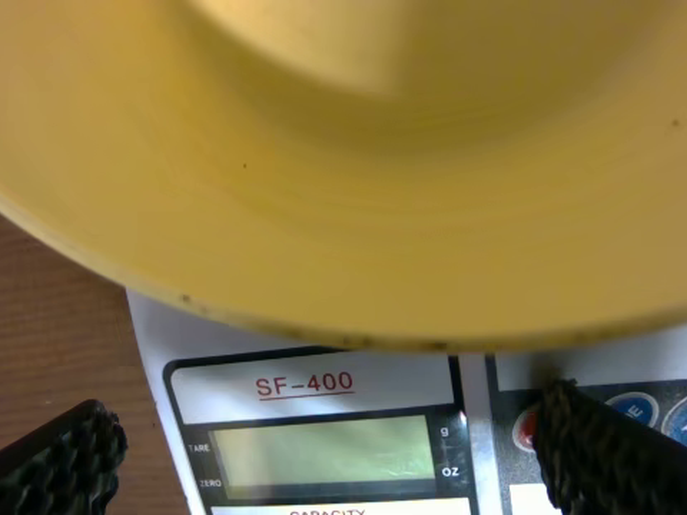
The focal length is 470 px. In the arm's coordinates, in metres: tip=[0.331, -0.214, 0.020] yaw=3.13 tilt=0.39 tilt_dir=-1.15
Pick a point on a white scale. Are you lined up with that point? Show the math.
White scale: at (315, 431)
Where the gripper would land: (327, 404)
Gap right in the image ≈ -0.003 m
Gap up in the image ≈ -0.007 m
Image right, in the arm's axes = (cos(yaw), sin(yaw)) = (cos(3.13), sin(3.13)) = (-1.000, 0.012)
Image up, in the arm's axes = (-sin(yaw), cos(yaw)) = (-0.012, -1.000)
Move = gap right × image right + gap up × image up = -0.003 × (-1.000, 0.012) + (-0.007) × (-0.012, -1.000) = (0.003, 0.007) m
New position = tip + move = (0.331, -0.214) + (0.003, 0.007) = (0.334, -0.207) m
Length of the move = √(0.003² + 0.007²) = 0.008 m
Lined up (within 0.02 m)? 0.008 < 0.02, so yes
